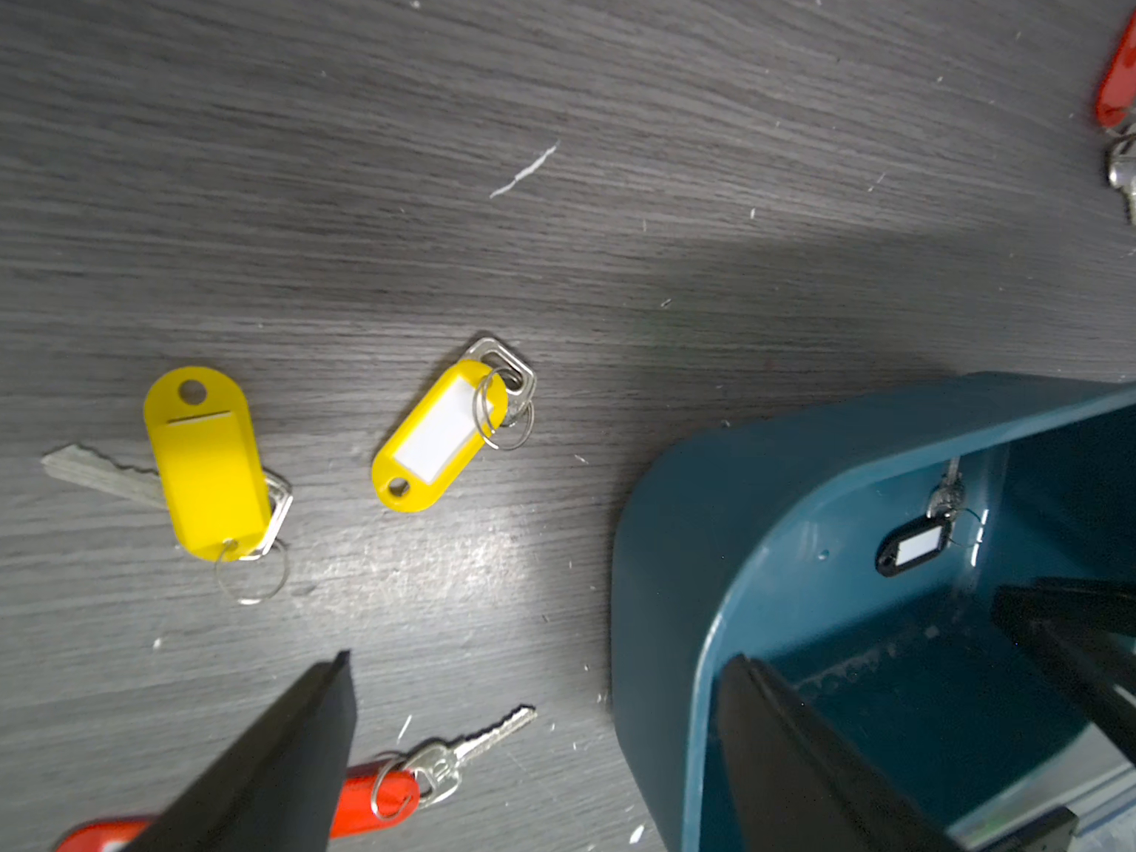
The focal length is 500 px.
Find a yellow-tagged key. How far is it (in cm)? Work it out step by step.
Location: (197, 407)
Endpoints: (184, 368), (235, 560)
Size in the image = √((235 − 184)² + (560 − 368)²) = 199 px
Physical size ≈ 4.9 cm
Distance from the camera = focal length × physical size ÷ size in the image = 500 × 4.9 ÷ 199 = 12.3 cm
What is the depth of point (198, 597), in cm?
13.6
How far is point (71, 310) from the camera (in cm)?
11.1
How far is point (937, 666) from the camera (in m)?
0.243
